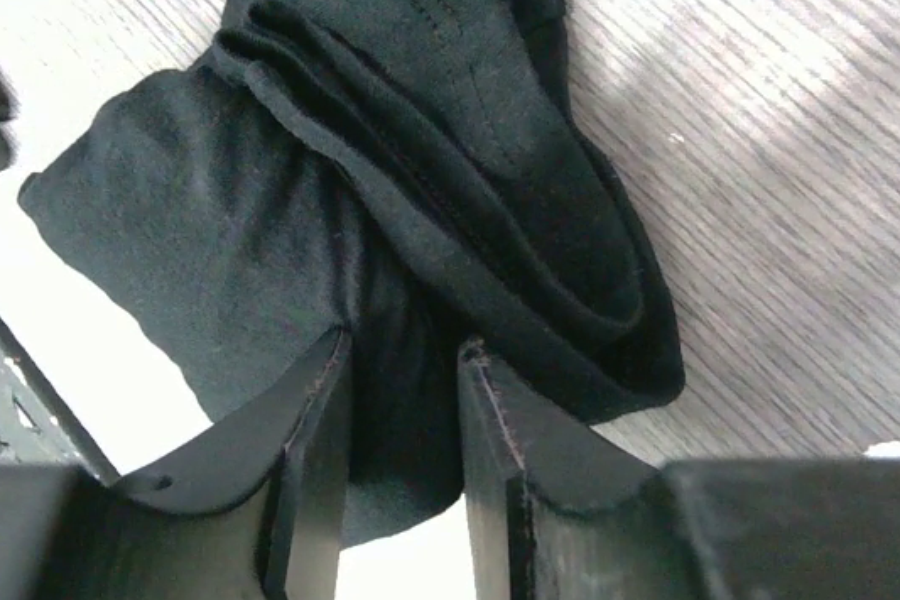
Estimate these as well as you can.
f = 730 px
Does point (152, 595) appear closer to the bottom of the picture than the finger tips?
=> Yes.
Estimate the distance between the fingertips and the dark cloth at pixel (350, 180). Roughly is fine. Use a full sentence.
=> The distance separating the dark cloth at pixel (350, 180) from the fingertips is 0.04 meters.
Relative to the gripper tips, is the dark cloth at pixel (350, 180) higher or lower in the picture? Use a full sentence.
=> In the picture, the dark cloth at pixel (350, 180) appears higher than the gripper tips.
